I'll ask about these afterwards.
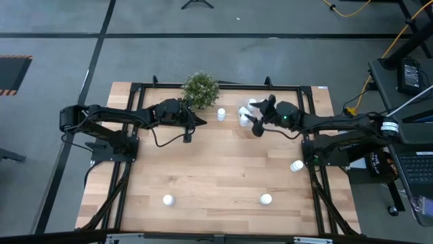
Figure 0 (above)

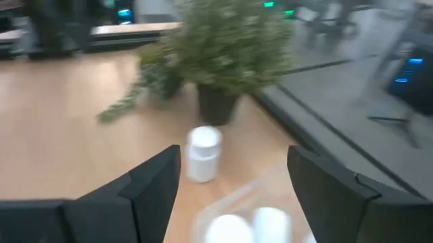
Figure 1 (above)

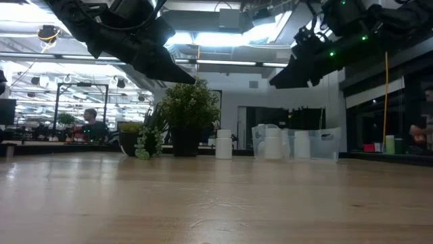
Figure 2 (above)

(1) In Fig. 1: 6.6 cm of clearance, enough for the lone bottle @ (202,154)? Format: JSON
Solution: {"result": true}
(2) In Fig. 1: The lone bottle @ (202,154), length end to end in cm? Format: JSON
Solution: {"result_cm": 7.8}
